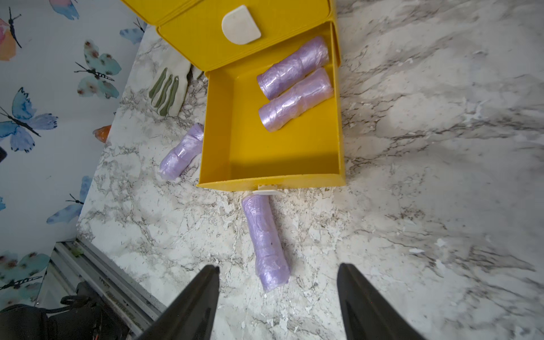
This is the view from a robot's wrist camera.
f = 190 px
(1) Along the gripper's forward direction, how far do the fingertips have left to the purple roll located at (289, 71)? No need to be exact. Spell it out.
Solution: Twenty-two centimetres
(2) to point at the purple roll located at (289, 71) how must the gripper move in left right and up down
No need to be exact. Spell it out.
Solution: Right: two centimetres and up: eight centimetres
